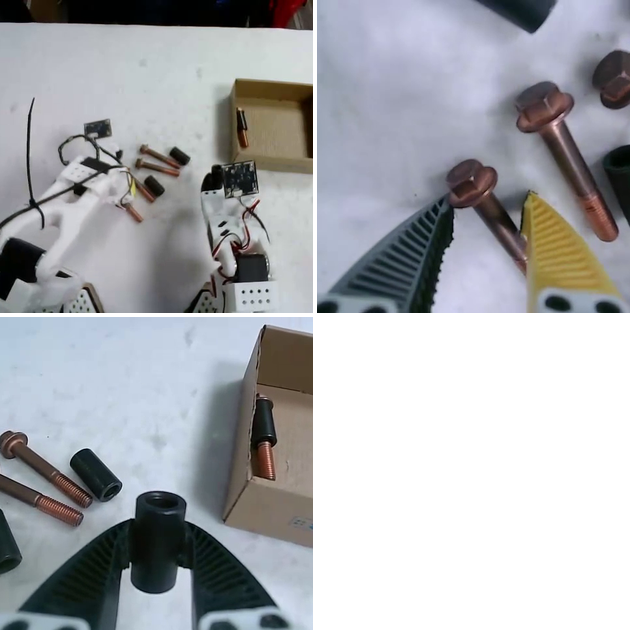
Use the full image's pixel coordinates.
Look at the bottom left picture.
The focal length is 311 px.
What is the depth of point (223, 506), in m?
0.185
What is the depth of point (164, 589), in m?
0.124
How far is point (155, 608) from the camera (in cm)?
15.8
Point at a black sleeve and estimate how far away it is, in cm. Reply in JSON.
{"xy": [160, 535], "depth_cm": 11.3}
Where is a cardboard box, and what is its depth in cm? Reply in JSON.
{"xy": [300, 513], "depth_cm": 14.7}
